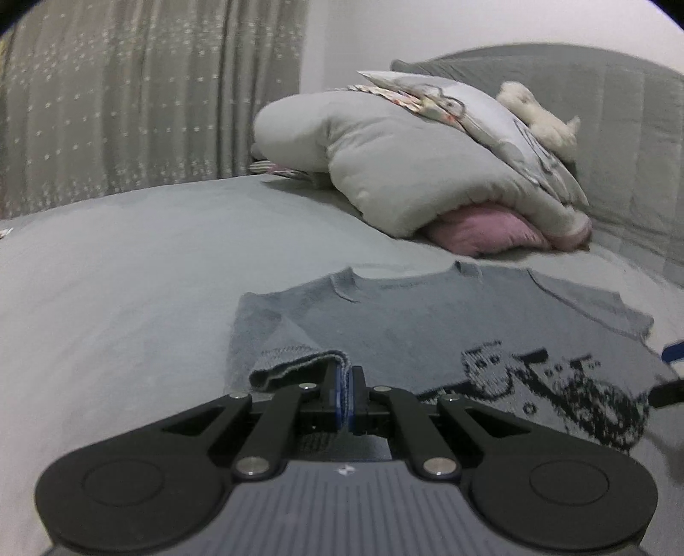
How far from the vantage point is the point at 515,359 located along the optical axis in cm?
24.7

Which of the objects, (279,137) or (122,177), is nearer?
(279,137)

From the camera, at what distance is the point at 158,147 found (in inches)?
65.49

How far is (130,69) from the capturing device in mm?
1268

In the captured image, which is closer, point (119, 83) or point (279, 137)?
point (279, 137)

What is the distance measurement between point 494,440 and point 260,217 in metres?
0.620

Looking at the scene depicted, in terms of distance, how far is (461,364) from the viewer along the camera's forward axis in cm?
24.1

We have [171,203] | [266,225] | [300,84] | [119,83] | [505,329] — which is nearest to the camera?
[505,329]

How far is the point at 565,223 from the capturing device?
55.9 cm

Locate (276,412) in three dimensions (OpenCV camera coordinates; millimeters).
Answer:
(-19, 32, 84)

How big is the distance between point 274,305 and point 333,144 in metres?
0.474

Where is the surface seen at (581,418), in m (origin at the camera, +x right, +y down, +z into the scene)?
(0.180, 0.093, 0.180)

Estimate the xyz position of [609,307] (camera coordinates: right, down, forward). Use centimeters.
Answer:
(37.3, 1.5, 33.5)

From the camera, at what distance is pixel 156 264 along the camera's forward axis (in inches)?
15.17

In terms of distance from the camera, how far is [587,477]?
0.044 m

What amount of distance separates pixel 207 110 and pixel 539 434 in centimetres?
231.0

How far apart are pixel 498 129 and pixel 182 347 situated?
636mm

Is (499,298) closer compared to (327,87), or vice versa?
(499,298)

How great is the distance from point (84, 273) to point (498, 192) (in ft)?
2.166

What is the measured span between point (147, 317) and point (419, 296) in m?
0.288

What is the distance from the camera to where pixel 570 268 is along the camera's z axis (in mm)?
488

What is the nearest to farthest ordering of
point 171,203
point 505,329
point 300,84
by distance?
point 505,329
point 171,203
point 300,84

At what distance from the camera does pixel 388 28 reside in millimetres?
1360
